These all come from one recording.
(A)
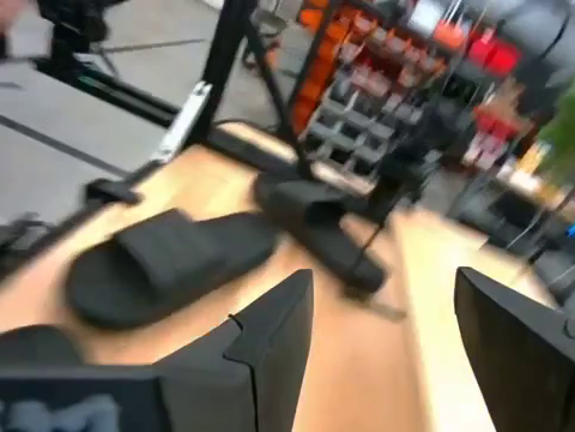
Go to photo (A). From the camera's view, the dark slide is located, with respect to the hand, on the left.
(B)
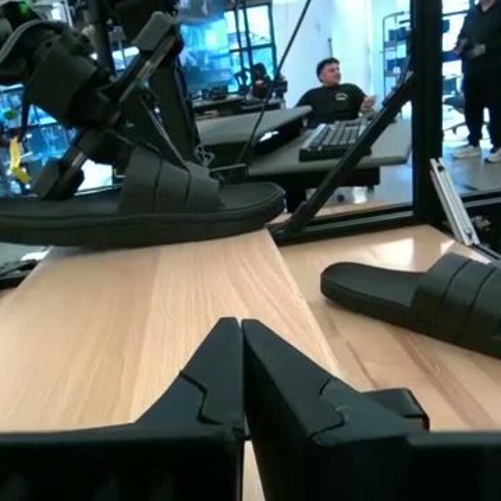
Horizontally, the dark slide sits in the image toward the right.
